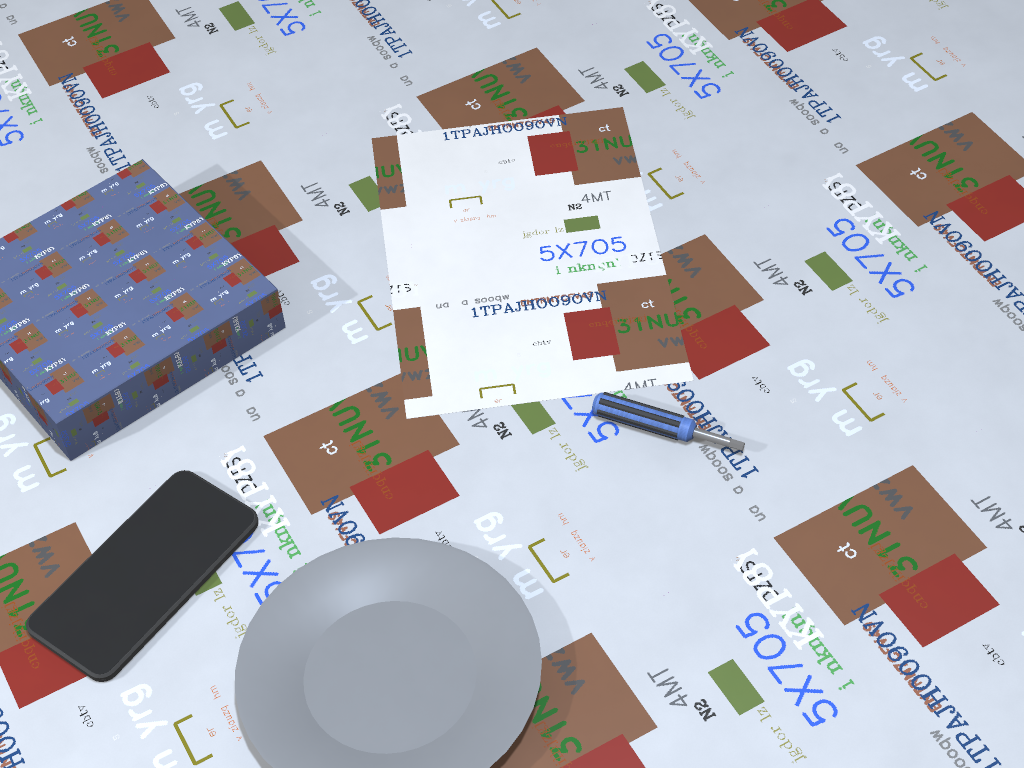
Input: Estimate the camera's range to the box near x=122, y=307. A rough figure will do.
Output: around 1.3 metres
Input: Of the spot at x=391, y=247 and the phone near x=142, y=575, which sits deeper in the scene?
Output: the spot at x=391, y=247
Input: The screwdriver near x=655, y=420 and the spot at x=887, y=579: distance? A rough figure will do.
Output: around 0.2 metres
Input: Work out how far the spot at x=63, y=650 is from the box near x=122, y=307. A rough figure will do.
Output: around 0.3 metres
Input: how far away is the spot at x=52, y=594 from the camera in this shot
A rough figure will do.
Output: around 1.2 metres
Input: Estimate the camera's range to the screwdriver near x=655, y=420. A rough figure will do.
Output: around 1.3 metres
